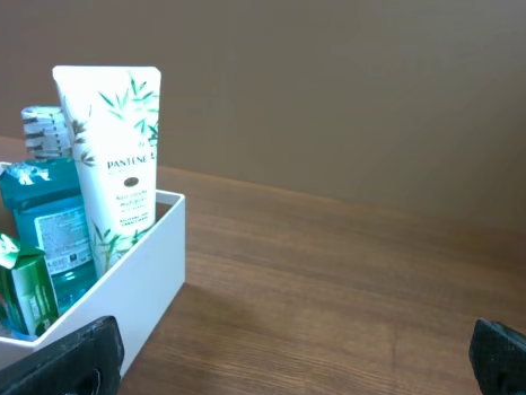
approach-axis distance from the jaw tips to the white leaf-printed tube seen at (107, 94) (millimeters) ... 197
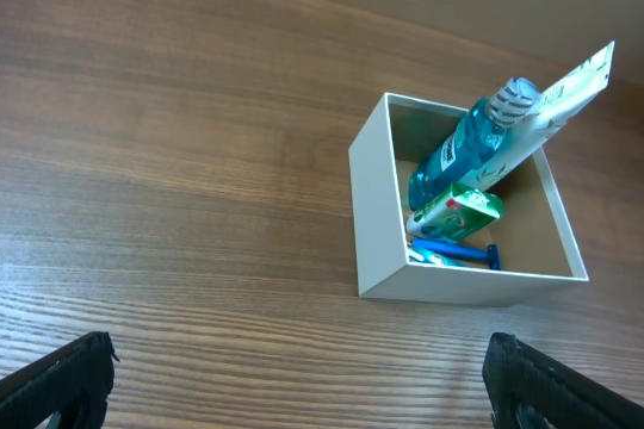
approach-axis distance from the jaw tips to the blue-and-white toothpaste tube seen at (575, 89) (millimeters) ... 271
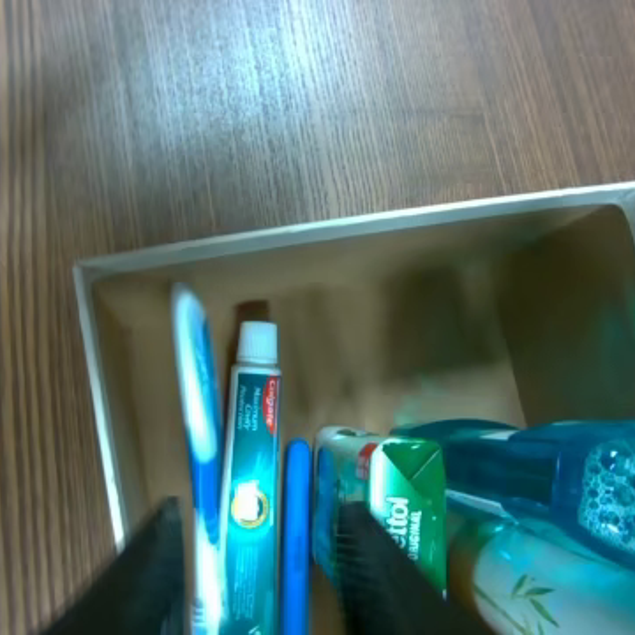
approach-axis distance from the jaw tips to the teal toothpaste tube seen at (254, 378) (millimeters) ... 139
